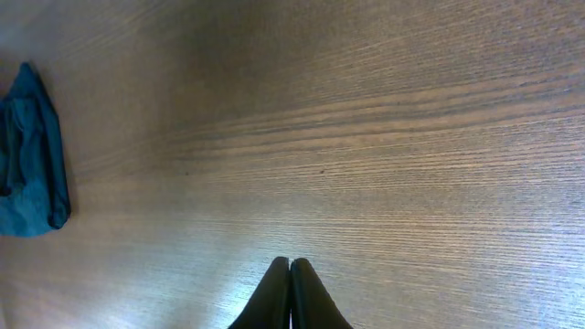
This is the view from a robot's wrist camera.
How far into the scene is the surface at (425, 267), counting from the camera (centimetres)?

About 22.4 centimetres.

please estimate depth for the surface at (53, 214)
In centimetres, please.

It's 47.0 centimetres away.

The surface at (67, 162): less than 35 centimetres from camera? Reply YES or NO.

NO

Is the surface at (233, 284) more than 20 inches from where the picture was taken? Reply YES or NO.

NO

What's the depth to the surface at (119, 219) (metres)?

The camera is 0.426 metres from the surface at (119, 219).

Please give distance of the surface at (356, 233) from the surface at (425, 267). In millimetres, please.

approx 57 millimetres

